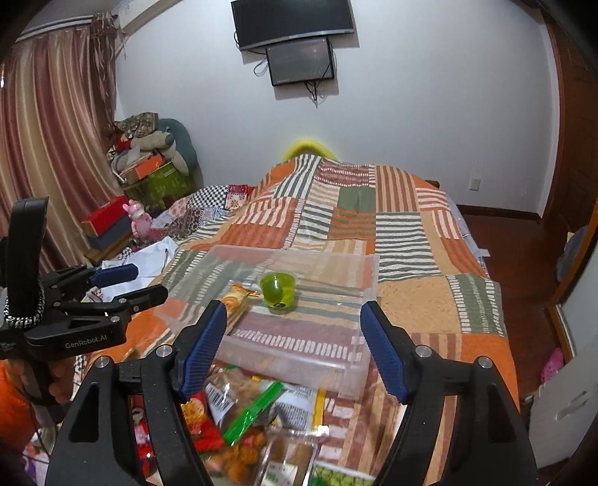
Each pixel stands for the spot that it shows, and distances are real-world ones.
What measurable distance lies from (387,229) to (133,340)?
589 mm

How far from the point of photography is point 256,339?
0.941 ft

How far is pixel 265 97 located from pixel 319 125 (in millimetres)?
418

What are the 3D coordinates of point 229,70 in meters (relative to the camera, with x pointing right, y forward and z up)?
(-0.432, 1.203, 1.229)

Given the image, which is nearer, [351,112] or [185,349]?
[185,349]

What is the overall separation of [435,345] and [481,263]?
1.161ft

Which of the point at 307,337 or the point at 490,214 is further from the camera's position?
the point at 490,214

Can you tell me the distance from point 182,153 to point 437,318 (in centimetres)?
181.9

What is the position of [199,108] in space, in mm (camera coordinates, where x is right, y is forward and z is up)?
(-707, 1420, 1055)

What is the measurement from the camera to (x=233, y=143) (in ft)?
5.13

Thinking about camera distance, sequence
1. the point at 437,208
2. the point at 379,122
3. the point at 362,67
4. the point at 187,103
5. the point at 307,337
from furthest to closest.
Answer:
1. the point at 187,103
2. the point at 379,122
3. the point at 362,67
4. the point at 437,208
5. the point at 307,337

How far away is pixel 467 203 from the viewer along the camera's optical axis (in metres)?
1.39

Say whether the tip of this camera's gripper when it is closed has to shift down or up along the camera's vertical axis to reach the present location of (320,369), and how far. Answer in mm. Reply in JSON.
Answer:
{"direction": "down", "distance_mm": 69}

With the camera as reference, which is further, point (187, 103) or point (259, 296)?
point (187, 103)

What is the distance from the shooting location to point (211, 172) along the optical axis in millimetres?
1751

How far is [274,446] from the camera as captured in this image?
151 millimetres

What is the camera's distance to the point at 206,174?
1.77 m

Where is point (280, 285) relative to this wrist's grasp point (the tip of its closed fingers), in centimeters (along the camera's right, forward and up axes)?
(-1.7, 16.9, -1.2)

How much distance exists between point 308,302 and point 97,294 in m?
0.85

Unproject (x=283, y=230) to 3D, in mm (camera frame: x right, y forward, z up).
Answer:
(-22, 575, 44)

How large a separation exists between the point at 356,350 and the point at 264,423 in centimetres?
13.7

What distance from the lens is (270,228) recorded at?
0.58 metres

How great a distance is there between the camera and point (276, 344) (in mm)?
276

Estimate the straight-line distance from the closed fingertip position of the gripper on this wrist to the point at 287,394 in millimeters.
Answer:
127

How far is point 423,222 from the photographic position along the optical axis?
515 mm

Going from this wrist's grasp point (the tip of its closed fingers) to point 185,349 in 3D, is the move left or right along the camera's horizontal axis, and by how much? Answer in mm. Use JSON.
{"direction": "left", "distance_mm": 42}

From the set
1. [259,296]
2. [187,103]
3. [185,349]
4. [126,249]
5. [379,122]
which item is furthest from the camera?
[187,103]
